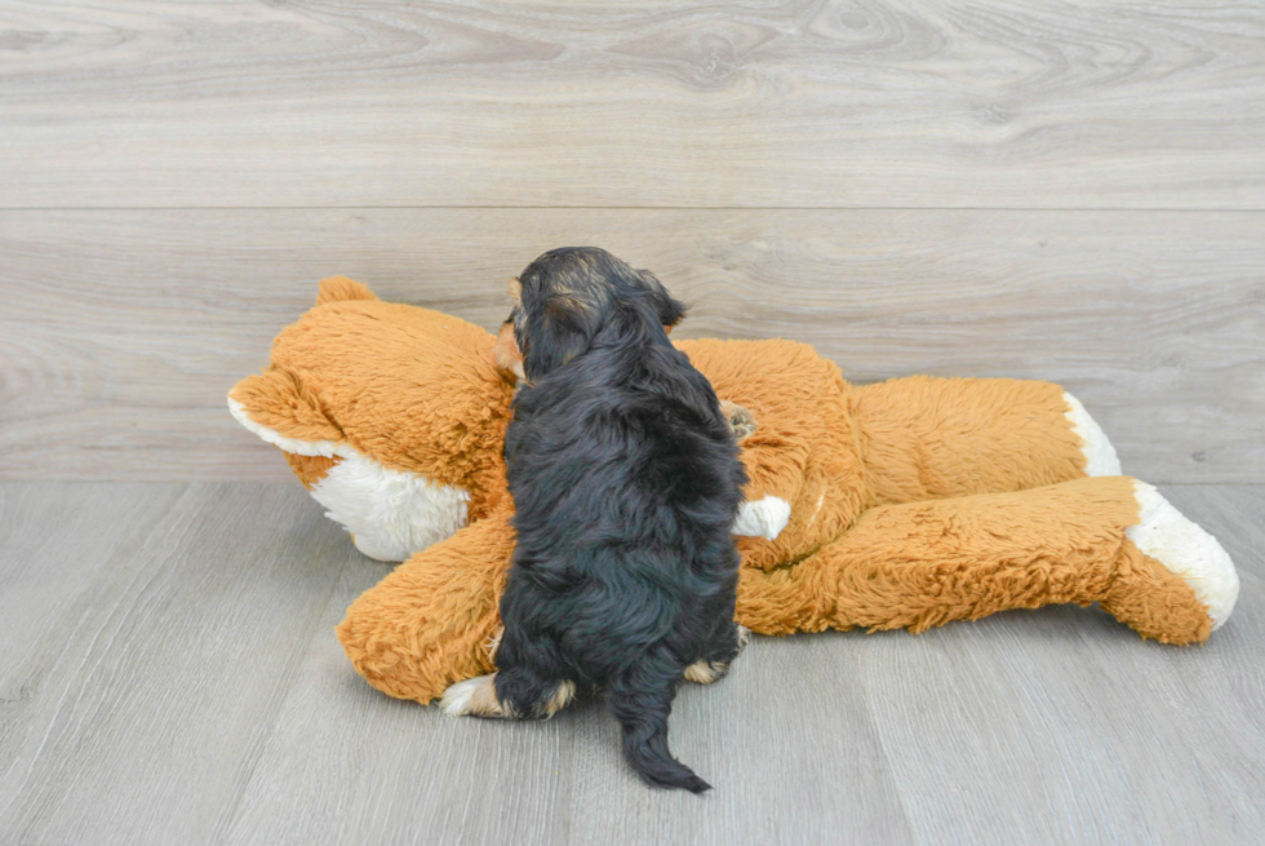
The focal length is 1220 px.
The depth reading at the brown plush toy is 641 mm.
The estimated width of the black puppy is 100 mm.
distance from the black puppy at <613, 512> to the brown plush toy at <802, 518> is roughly 140 mm
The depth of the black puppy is 541 mm.
